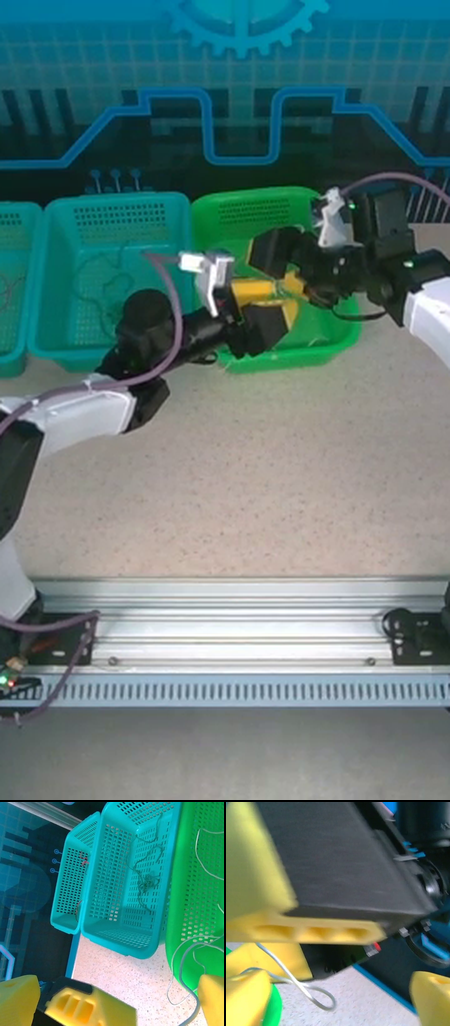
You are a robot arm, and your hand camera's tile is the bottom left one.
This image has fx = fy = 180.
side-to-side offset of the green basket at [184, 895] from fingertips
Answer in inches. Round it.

Right: 4in.

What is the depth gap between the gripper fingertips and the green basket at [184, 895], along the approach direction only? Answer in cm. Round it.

Around 18cm.

